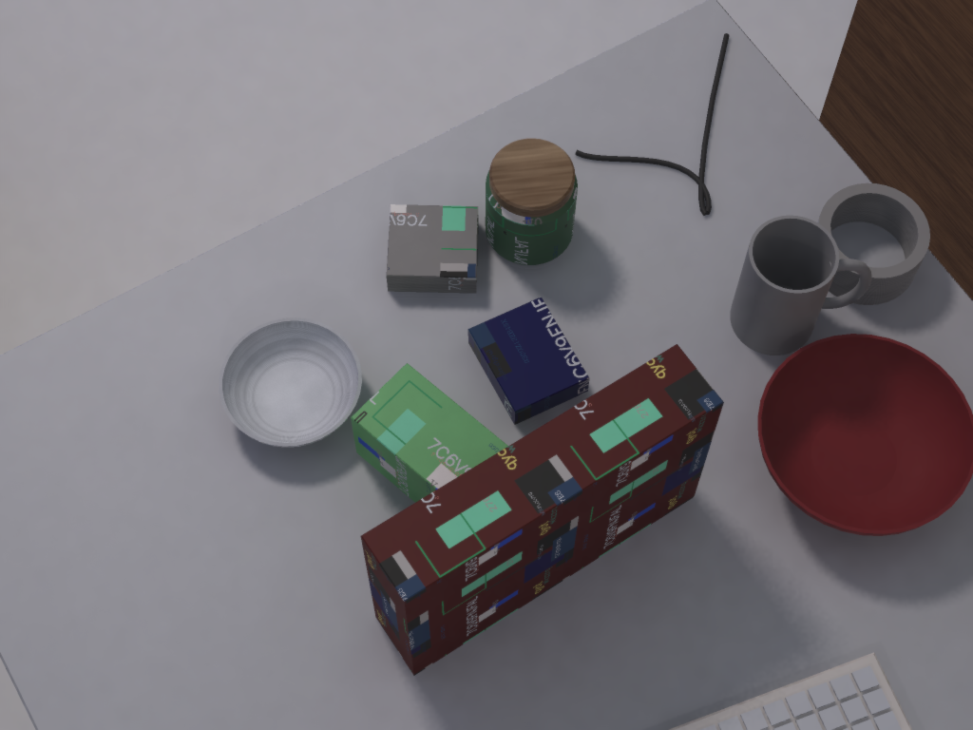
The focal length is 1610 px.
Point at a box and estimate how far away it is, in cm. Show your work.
Position in the image: (528, 360)
Opposite edges: (502, 314), (554, 406)
Span in the image = √((554 − 502)² + (406 − 314)²) = 106 px
True span ≈ 9.2 cm
Distance = focal length × true span ÷ span in the image = 1610 × 9.2 ÷ 106 = 139.7 cm
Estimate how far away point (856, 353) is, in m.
1.361
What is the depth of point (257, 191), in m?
2.440
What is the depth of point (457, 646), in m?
1.279
